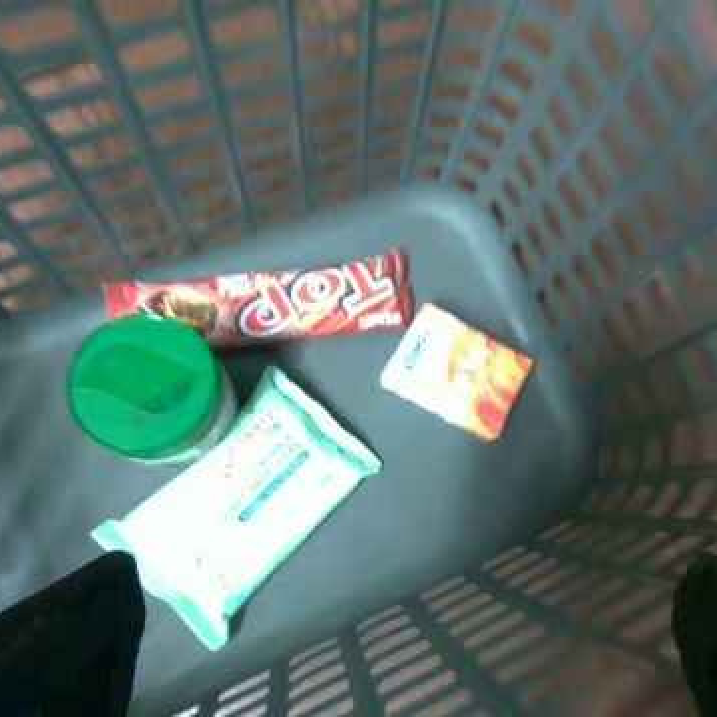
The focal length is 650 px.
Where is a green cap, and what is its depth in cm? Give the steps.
Pixel: (146, 379)
Opposite edges: (74, 355), (213, 415)
Apparent span = √((213 - 74)² + (415 - 355)²) = 151 px
True span ≈ 6.8 cm
Distance from the camera = focal length · true span / apparent span = 650 · 6.8 / 151 = 29.3 cm
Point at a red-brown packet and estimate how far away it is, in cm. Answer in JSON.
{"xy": [255, 307], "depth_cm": 38.0}
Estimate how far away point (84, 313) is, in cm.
38.0
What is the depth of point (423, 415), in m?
0.38
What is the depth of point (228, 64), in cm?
26.1
